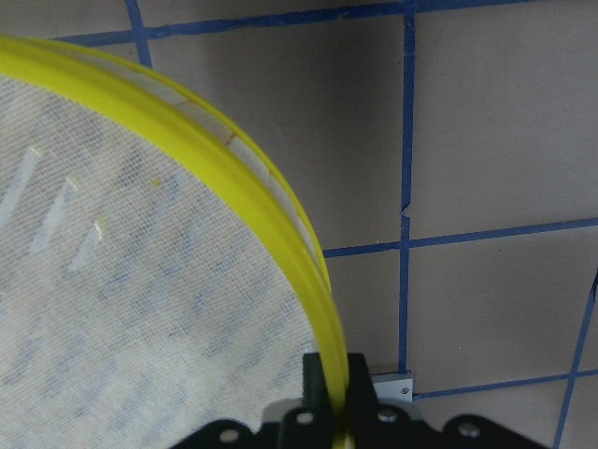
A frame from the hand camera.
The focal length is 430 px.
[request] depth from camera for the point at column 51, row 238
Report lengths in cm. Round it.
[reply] 14 cm.
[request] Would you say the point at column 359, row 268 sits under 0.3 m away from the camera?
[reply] No.
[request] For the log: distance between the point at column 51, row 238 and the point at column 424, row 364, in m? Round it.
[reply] 0.52 m.
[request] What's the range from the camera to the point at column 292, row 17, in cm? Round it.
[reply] 38 cm.
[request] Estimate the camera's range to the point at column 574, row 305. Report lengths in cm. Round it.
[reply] 54 cm.
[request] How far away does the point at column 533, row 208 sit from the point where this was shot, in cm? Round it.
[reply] 48 cm.
